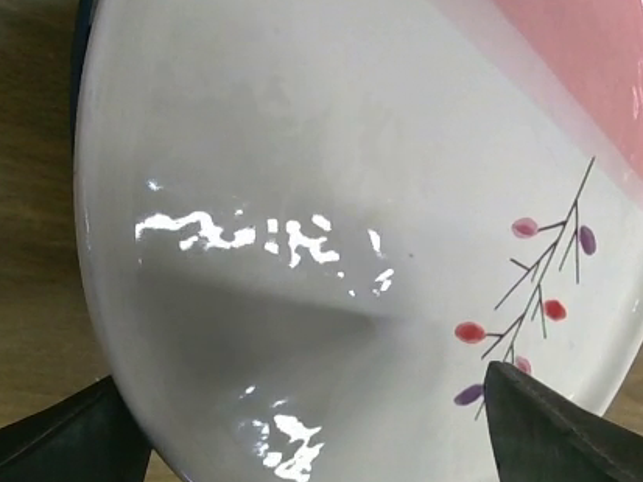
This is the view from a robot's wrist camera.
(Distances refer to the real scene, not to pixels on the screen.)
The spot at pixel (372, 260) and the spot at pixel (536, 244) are 61 millimeters apart.
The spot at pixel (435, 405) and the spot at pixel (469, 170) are 66 millimeters apart.
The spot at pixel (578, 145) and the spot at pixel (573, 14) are 37 millimeters apart.
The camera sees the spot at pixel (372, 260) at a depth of 153 millimeters.
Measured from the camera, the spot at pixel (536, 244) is 184 millimeters away.
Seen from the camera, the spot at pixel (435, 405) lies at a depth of 168 millimeters.
